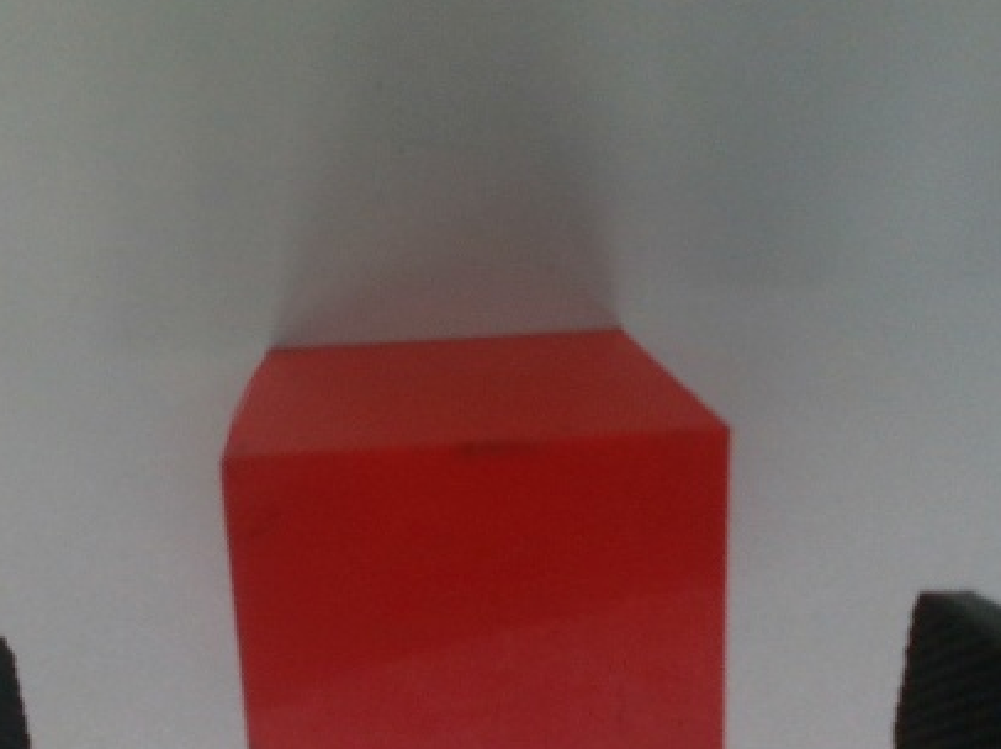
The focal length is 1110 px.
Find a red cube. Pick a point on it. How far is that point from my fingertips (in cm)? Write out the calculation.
Where the fingertips would meet: pixel (448, 717), depth ≈ 11.9 cm
Red cube: pixel (479, 479), depth ≈ 10.6 cm
Ahead = object depth - fingertip depth = 10.6 - 11.9 = -1.3 cm
Right of the fingertips ≈ 0.3 cm
Down from the fingertips ≈ -2.6 cm
Total distance = sqrt(ahead^2 + right^2 + down^2) = sqrt((-1.3)^2 + 0.3^2 + (-2.6)^2) = 2.9 cm
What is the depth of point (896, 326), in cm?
15.6
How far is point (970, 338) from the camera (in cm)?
15.7
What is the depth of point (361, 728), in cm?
11.3
